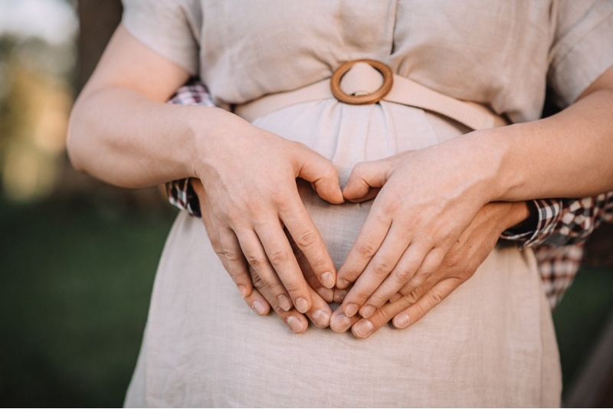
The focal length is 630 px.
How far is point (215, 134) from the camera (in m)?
0.510
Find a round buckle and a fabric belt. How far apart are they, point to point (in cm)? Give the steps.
Round buckle: at (362, 97), depth ≈ 56.9 cm
Fabric belt: at (378, 87), depth ≈ 57.9 cm
Offset in the image plane ≈ 2.0 cm
Depth offset = 57.9 − 56.9 = 1.0 cm
Distance = √(offset in the image plane² + depth offset²) = √(2.0² + 1.0²) = 2.2 cm
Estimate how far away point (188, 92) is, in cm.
64.8
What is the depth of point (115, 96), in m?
0.591
